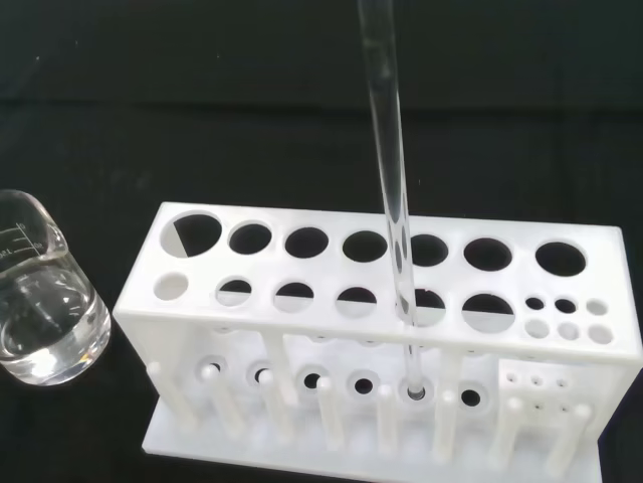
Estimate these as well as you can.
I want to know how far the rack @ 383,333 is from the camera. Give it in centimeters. 26.0
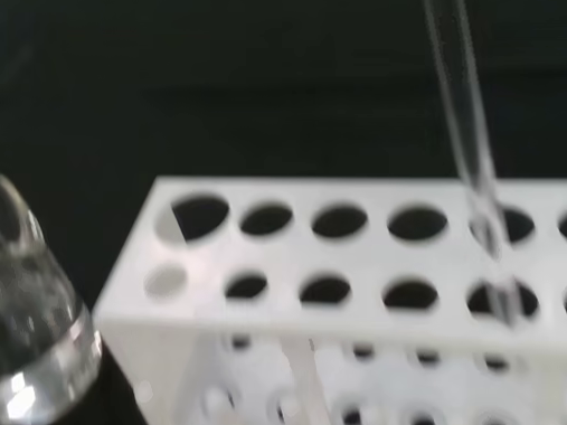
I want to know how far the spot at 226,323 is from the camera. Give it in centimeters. 22.8
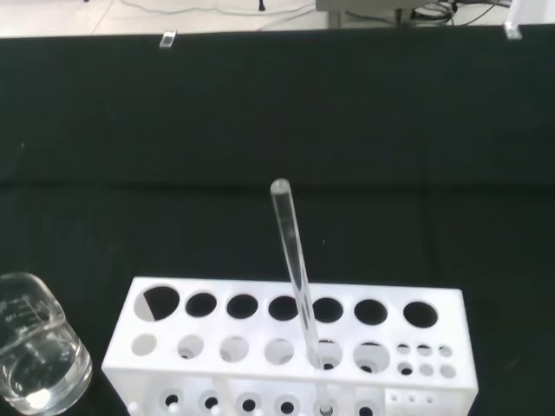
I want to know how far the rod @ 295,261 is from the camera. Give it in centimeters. 23.8
